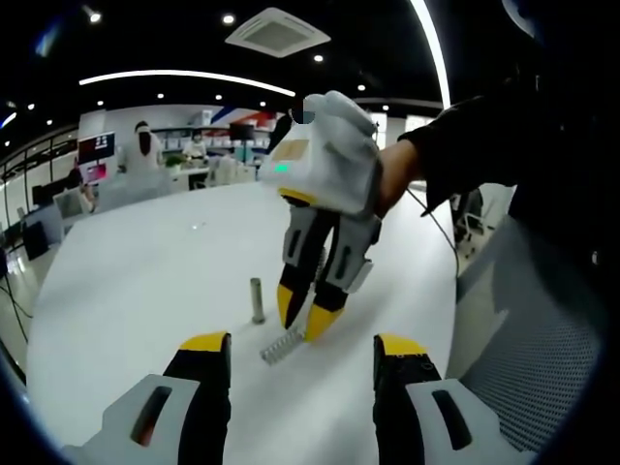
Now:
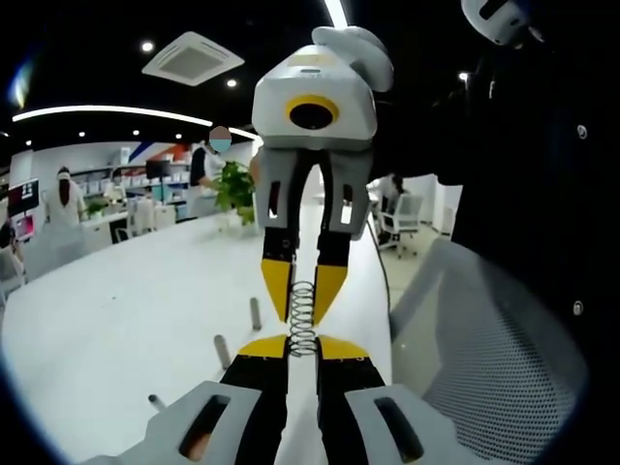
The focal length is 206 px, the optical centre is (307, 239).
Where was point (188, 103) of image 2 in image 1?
[273, 73]
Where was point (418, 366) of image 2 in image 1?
[476, 320]
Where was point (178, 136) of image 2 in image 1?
[262, 103]
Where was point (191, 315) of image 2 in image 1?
hidden
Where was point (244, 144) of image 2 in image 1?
hidden
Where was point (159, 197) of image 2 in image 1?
[241, 158]
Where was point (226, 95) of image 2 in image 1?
[312, 69]
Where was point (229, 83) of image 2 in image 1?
[315, 58]
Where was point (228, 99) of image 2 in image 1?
[314, 72]
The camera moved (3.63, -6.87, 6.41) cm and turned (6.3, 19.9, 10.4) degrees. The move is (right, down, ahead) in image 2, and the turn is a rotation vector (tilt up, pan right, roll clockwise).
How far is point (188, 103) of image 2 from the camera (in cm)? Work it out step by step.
Match in image 1: (273, 73)
Lens distortion: too large to triangulate
Depth ~ 300.6 cm
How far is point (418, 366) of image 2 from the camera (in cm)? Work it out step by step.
Match in image 1: (476, 320)
Lens distortion: too large to triangulate
Depth ~ 21.8 cm
